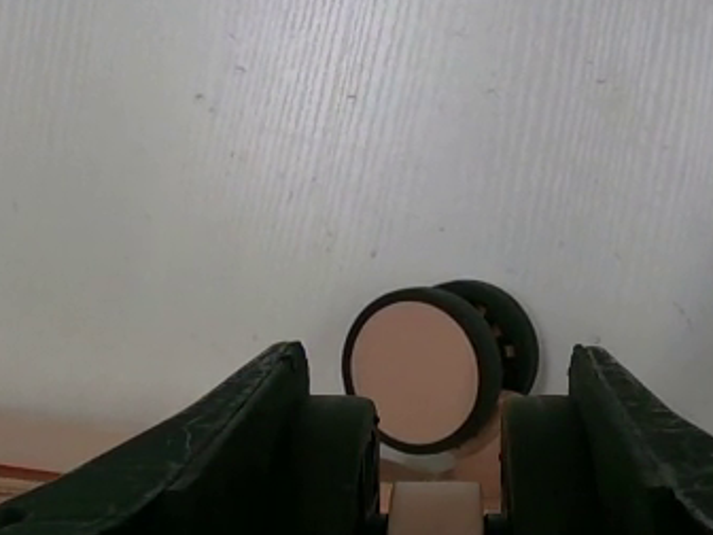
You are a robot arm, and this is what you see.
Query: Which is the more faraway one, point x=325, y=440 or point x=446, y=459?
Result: Point x=446, y=459.
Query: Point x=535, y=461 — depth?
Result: 8.8 centimetres.
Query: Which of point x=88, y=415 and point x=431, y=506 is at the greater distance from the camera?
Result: Point x=88, y=415.
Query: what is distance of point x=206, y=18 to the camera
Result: 32.4 centimetres.
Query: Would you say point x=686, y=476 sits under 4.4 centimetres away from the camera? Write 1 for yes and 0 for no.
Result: 0
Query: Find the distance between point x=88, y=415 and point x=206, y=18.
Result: 16.1 centimetres.
